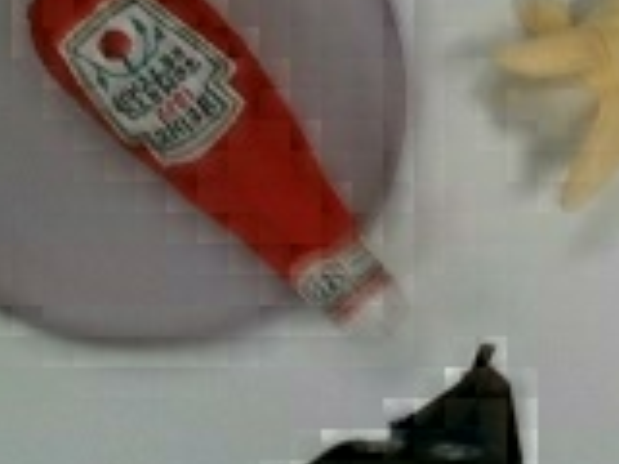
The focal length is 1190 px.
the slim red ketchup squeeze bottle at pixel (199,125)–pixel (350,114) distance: 2.9 inches.
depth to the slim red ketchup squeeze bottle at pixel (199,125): 20.5 inches.
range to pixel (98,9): 20.5 inches.
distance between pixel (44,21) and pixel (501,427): 17.0 inches.
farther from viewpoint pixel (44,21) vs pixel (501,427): Pixel (44,21).
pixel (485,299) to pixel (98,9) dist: 8.5 inches.
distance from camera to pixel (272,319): 22.2 inches.
